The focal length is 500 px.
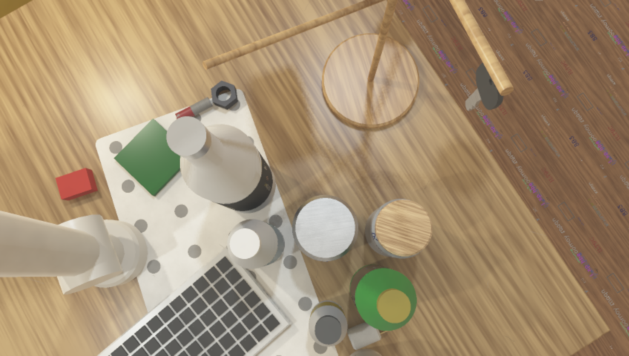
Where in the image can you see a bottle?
[255, 244]

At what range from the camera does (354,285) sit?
22.31 inches

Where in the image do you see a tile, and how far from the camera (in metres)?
(150, 158), 0.666 metres

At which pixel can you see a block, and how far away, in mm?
(76,184), 654 mm

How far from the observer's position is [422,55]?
2.261 feet

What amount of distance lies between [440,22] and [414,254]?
124.5 centimetres

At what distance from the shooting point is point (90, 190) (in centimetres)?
66.0

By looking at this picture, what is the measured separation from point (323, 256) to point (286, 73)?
0.28 m

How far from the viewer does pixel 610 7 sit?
1590 mm

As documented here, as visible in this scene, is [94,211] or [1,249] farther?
[94,211]

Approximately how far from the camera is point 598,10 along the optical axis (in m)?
1.59

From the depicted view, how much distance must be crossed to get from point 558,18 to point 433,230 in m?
1.26

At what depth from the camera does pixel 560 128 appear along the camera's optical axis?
153.9cm

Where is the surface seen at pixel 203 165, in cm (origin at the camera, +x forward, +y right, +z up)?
(41.1, -9.2, 1.1)

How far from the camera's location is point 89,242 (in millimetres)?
522

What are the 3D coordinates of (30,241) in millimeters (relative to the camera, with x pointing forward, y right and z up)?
(386, -221, -49)

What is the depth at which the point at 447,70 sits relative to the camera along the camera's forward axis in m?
1.57

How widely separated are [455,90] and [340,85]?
39.05 inches

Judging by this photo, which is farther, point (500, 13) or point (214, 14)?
point (500, 13)
